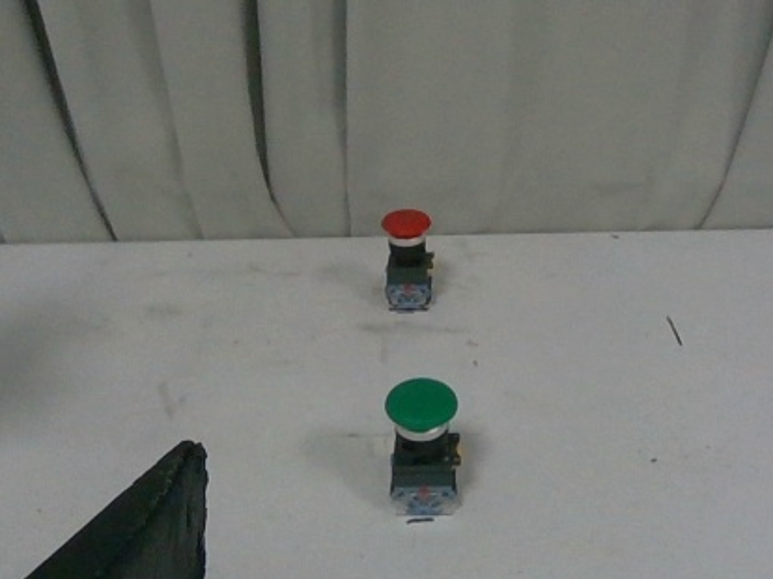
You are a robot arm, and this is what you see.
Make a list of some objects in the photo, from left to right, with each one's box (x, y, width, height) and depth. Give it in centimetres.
1. red push button: [381, 209, 50, 32], 57.5 cm
2. green push button: [385, 377, 72, 56], 39.1 cm

